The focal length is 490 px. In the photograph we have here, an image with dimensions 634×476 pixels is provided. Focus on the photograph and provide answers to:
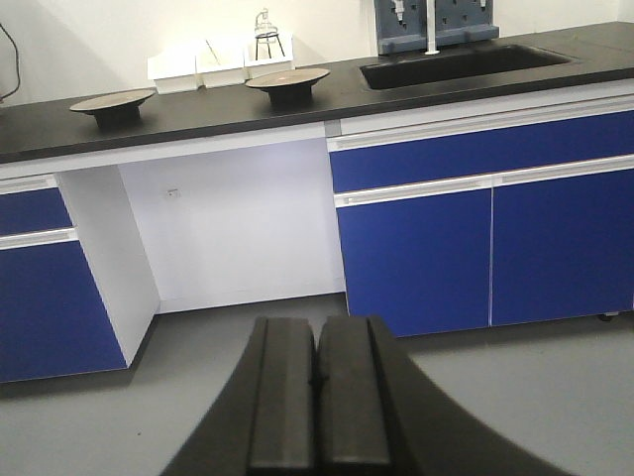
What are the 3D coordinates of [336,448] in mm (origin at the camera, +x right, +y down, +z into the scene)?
(3, 35, 76)

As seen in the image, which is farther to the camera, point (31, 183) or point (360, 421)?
point (31, 183)

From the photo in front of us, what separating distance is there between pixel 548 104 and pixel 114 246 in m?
1.209

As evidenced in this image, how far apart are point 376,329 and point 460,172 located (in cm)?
114.3

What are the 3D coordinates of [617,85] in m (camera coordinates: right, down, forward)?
(0.667, -0.306, 1.104)

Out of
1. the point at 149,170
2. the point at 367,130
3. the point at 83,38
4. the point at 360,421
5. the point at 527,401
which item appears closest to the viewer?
the point at 360,421

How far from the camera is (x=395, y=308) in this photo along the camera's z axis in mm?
1354

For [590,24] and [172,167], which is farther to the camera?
[590,24]

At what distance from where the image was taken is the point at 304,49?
1756 mm

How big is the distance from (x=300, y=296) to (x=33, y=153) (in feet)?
3.129

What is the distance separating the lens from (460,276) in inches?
51.58

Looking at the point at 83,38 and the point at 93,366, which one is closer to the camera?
the point at 93,366

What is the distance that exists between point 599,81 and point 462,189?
1.210 feet

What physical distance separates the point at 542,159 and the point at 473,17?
0.752 metres

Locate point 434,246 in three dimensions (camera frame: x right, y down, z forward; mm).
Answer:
(304, 59, 1274)

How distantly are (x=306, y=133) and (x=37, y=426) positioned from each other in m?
1.116

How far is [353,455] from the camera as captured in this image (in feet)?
0.246

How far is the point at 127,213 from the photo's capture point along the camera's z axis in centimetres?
156.3

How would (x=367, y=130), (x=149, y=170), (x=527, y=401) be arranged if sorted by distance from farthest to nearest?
(x=149, y=170) → (x=527, y=401) → (x=367, y=130)

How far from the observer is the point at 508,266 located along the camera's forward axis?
1.296 metres

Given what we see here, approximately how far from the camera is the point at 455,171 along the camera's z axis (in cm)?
118.9

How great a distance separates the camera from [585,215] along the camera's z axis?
4.070 ft

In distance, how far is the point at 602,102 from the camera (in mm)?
1125
